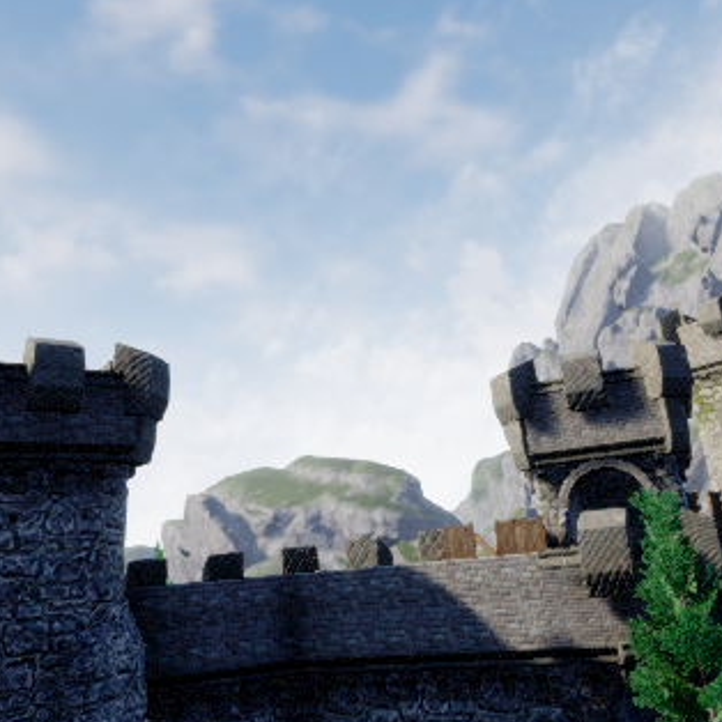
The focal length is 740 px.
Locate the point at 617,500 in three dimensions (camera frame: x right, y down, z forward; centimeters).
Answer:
(1026, 536, 2959)

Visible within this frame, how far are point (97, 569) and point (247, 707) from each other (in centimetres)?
683

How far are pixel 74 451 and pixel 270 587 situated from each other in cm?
790

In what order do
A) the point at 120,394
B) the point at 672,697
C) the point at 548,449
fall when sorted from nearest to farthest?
the point at 672,697 → the point at 120,394 → the point at 548,449

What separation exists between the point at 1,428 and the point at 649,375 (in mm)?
20366

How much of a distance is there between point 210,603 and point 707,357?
104ft

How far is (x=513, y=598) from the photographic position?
72.7 ft

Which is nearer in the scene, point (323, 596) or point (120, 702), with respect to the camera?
point (120, 702)

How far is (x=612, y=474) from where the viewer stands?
2984 cm

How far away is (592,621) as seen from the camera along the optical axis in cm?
2121

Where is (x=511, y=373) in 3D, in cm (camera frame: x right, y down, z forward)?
(566, 33, 2733)

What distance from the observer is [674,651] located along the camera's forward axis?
634 inches

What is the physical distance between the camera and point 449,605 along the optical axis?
902 inches

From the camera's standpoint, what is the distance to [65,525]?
2100cm

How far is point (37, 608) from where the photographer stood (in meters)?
20.2

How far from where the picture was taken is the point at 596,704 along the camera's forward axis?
2120 centimetres

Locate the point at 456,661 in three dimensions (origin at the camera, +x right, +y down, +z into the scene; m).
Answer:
(2.88, 8.71, 22.65)

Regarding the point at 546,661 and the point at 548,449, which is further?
the point at 548,449

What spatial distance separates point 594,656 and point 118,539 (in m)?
13.7

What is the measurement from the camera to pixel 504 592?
2231 centimetres

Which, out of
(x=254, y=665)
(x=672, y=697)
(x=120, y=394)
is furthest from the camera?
(x=254, y=665)

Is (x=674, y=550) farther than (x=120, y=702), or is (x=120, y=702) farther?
(x=120, y=702)

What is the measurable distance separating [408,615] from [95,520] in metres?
9.68
